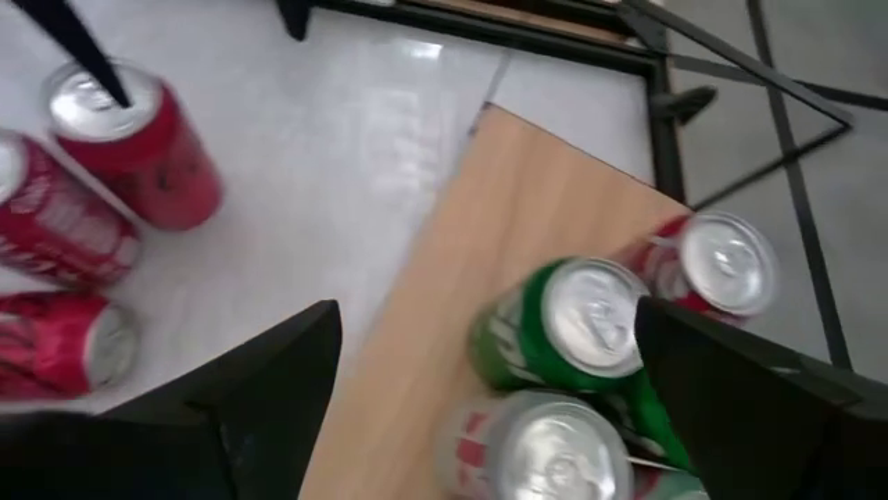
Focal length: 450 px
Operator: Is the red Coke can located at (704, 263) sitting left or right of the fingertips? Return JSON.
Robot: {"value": "right"}
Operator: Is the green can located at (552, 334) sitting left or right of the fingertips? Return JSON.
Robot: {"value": "right"}
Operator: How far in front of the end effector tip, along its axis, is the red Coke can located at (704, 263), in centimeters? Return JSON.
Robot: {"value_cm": 11.2}
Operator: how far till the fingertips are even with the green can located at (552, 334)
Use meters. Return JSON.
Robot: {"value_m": 0.077}
